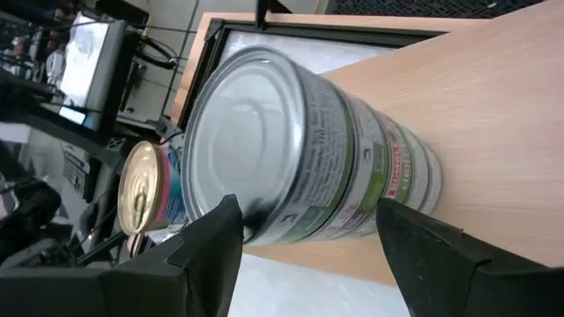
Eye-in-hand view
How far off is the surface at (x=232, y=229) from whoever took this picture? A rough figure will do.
Approximately 0.09 m

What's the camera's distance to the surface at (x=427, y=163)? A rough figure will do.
Approximately 0.18 m

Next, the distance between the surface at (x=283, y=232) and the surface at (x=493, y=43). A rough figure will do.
Approximately 0.20 m

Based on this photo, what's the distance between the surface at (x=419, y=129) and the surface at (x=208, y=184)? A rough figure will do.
Approximately 0.17 m

